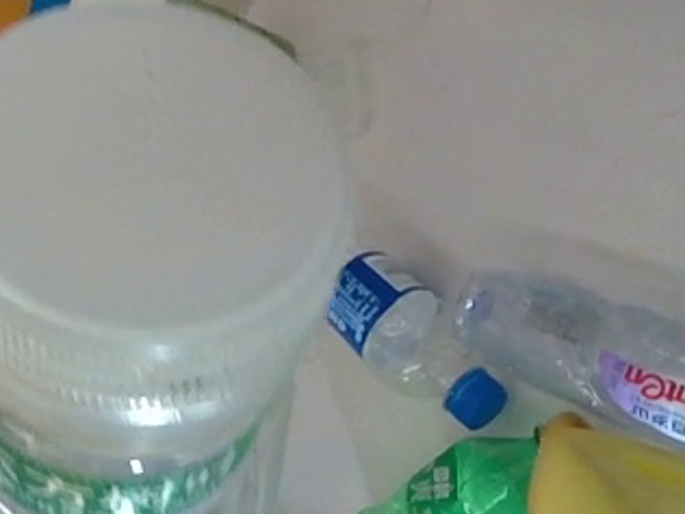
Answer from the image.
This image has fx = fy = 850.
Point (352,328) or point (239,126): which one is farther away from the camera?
Point (352,328).
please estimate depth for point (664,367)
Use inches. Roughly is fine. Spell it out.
Sixteen inches.
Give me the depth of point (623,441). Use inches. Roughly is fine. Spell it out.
Four inches.
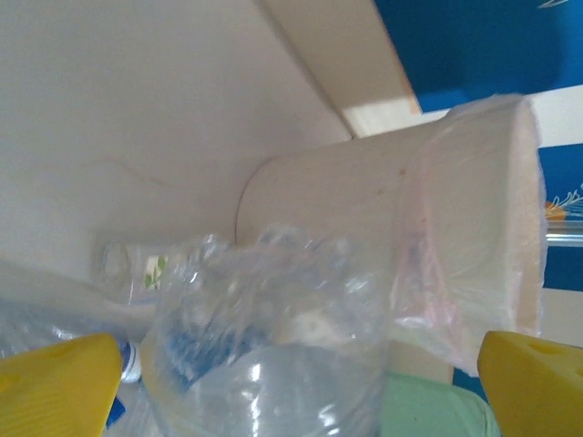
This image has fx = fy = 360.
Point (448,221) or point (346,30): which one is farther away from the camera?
Point (346,30).
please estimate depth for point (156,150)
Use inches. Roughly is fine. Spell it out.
Fourteen inches.
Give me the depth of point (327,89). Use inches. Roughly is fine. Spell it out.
Twenty-four inches.
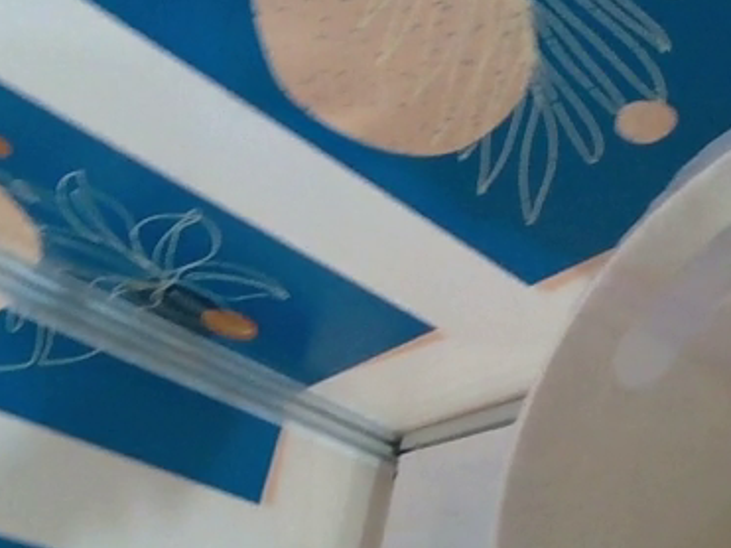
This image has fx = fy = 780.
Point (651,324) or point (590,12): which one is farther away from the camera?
Point (590,12).
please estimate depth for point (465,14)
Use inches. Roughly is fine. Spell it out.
Seventeen inches.
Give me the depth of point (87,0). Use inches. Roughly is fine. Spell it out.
Twenty inches.
